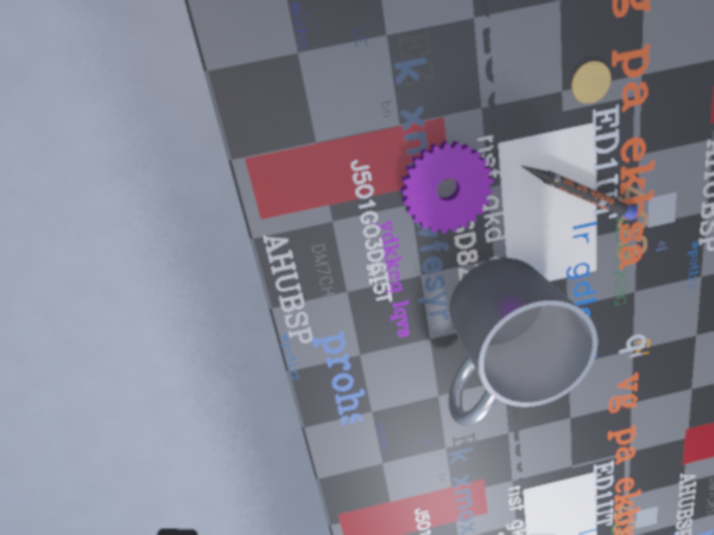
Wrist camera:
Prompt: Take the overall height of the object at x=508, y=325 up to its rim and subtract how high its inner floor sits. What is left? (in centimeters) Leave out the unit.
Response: 7.0

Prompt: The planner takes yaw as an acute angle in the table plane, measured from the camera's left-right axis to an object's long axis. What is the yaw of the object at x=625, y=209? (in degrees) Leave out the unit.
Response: 23

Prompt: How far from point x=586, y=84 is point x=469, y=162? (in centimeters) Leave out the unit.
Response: 8.9

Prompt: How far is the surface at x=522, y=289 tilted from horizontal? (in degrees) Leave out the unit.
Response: 89

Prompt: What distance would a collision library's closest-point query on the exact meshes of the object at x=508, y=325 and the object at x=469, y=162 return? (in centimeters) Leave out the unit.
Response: 3.5

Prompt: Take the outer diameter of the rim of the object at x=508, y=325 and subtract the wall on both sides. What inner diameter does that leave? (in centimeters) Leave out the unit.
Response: 7.2

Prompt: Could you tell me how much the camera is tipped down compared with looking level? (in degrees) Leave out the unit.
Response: 65

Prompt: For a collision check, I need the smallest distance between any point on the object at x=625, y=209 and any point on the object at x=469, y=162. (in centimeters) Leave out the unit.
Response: 2.1

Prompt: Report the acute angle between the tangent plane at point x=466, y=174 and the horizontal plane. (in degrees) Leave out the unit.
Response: 1

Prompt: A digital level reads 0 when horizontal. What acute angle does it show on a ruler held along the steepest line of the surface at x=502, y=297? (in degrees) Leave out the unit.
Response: 89

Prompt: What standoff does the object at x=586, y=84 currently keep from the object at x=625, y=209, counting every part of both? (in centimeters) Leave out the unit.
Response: 4.7

